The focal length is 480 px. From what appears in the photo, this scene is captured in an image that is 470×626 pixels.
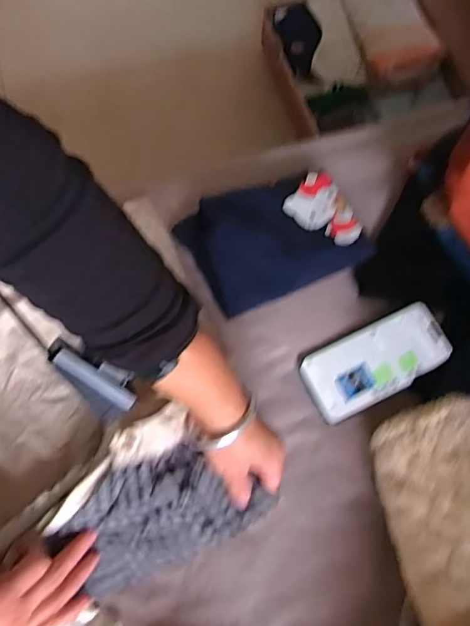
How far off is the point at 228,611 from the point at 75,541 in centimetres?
15.8

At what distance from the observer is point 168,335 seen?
1.050 feet

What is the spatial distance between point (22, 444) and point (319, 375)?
31.2 centimetres

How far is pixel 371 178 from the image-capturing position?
1.998ft

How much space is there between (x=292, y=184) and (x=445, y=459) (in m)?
0.35

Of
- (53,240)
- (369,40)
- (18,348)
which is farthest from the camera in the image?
(369,40)

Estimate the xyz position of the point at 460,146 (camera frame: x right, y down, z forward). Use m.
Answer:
(0.216, -0.160, 0.462)

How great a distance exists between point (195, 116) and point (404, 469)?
1.40m

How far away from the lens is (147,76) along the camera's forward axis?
1498mm

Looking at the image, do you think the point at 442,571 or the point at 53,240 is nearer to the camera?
the point at 53,240

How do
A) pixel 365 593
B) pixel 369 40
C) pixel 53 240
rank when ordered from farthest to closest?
1. pixel 369 40
2. pixel 365 593
3. pixel 53 240

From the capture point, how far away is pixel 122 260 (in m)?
0.29

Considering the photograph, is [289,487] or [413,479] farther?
[289,487]

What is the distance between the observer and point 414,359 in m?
0.53

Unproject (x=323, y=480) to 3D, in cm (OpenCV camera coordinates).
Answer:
(9.1, 17.2, 49.3)

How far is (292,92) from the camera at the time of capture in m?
1.22

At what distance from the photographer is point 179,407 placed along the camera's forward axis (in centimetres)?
42.8

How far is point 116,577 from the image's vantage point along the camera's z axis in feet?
1.45

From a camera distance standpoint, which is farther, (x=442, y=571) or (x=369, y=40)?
(x=369, y=40)

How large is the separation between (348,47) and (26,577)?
1292 mm

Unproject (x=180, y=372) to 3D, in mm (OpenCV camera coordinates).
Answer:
(-39, 42, 342)

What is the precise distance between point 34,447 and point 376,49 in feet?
4.02

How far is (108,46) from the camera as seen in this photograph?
1.46m
